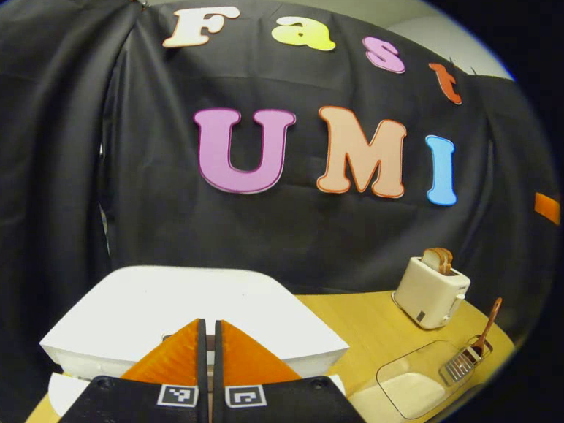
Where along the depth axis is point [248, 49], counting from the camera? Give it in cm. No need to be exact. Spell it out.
Sixty-six centimetres.

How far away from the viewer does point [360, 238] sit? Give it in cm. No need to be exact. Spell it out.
Eighty-two centimetres.

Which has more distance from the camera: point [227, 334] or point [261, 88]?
Point [261, 88].

